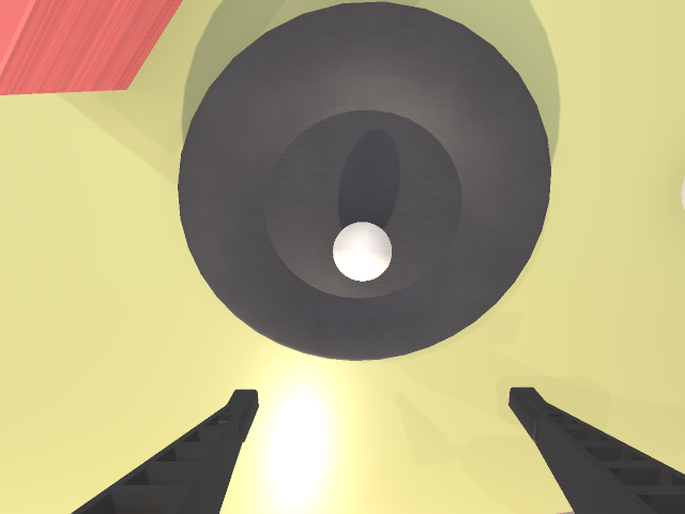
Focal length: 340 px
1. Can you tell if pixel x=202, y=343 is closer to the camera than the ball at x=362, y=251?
No.
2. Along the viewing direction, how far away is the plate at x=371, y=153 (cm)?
22.1cm.
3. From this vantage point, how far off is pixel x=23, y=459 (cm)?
35.9cm.
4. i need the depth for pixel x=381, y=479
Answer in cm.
39.4cm.
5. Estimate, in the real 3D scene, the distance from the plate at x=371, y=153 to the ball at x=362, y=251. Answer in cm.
6.5cm.
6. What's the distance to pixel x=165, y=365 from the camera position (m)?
0.305m.
